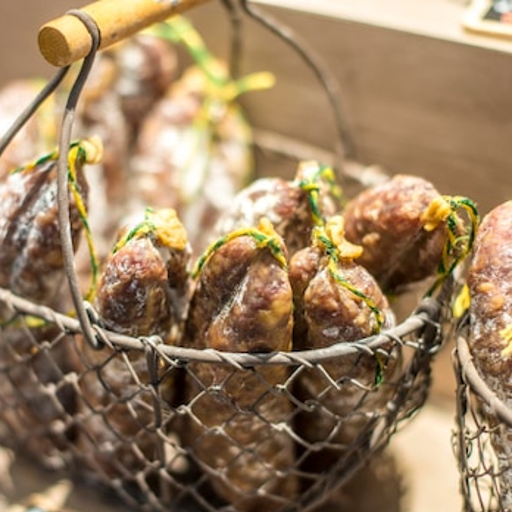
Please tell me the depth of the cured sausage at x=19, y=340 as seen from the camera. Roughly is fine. roughly 0.71 meters
